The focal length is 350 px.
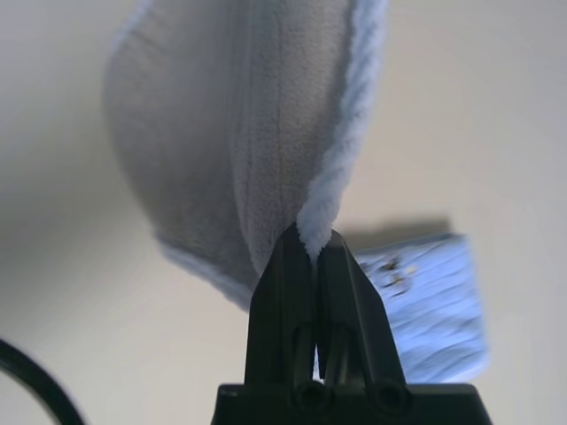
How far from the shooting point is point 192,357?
27.2 centimetres

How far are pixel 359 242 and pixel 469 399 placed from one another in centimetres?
23.6

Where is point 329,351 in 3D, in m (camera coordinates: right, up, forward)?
(0.012, -0.033, 0.083)

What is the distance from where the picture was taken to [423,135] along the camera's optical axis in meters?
0.309

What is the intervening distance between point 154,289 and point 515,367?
35.3 cm

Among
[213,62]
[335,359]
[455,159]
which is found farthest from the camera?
[455,159]

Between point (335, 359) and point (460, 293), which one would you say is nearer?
point (335, 359)

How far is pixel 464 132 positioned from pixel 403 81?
2.99 inches

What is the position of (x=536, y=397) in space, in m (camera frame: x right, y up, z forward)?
(0.264, -0.190, 0.354)

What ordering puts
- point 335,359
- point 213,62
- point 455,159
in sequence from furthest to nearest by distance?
point 455,159, point 213,62, point 335,359

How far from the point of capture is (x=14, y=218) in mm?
235

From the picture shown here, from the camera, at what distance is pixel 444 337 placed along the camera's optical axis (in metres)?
0.280

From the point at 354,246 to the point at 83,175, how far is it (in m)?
0.216

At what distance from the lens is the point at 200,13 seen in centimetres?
22.9

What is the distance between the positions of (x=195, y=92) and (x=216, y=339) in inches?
7.38

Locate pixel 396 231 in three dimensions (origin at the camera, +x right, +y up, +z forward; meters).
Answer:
(0.104, -0.017, 0.306)

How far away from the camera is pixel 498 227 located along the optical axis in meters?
0.328

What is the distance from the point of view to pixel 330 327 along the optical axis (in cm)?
8.3

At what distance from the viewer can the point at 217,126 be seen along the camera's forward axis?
0.746 ft

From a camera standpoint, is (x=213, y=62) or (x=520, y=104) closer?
(x=213, y=62)

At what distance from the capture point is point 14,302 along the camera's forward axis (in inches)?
9.29

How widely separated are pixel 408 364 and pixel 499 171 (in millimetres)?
200

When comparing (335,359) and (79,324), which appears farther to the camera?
(79,324)
